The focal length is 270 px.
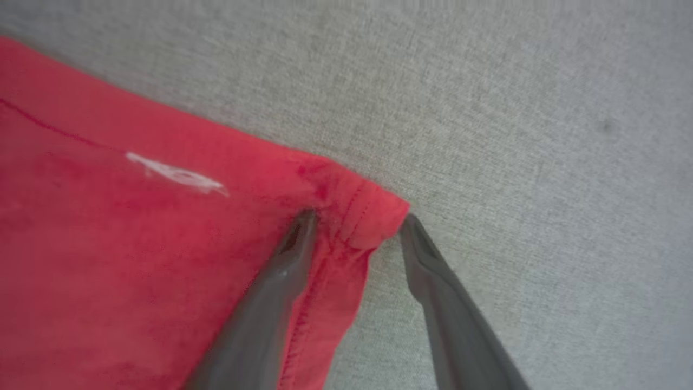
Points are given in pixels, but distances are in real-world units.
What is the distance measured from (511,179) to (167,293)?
0.449 feet

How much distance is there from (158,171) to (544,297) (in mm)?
164

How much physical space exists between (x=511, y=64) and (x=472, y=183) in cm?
4.8

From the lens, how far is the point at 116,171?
82 mm

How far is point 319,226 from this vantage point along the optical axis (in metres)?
0.10

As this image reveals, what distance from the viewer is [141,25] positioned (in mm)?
78

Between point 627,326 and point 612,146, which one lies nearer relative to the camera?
point 612,146

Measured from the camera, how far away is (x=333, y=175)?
94mm

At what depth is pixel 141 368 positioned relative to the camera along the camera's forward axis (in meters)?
0.09

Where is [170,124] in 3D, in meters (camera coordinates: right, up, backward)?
(-0.056, 0.021, -0.082)

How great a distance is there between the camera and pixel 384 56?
0.09 meters

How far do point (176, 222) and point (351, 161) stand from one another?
0.06 metres

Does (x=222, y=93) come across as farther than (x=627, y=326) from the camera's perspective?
No

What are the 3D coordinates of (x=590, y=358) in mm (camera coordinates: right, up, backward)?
(128, -87, -135)

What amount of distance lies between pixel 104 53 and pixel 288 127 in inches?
2.31

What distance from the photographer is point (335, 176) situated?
0.310 ft

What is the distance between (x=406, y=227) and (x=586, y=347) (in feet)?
0.42

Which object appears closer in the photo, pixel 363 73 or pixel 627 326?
pixel 363 73

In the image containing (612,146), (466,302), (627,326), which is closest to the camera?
(466,302)

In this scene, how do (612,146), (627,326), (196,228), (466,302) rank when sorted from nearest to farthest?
(466,302) < (196,228) < (612,146) < (627,326)

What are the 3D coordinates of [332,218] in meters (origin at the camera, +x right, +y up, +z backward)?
(-0.005, -0.009, -0.097)

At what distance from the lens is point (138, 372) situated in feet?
0.31

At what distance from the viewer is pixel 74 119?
76mm
